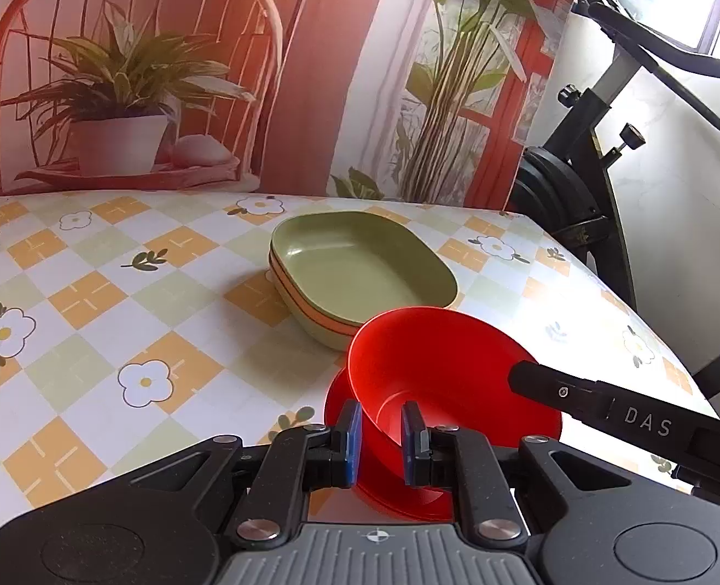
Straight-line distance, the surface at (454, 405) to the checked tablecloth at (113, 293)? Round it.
11 inches
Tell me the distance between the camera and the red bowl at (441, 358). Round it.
9 inches
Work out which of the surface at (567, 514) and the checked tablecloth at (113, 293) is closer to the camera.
The surface at (567, 514)
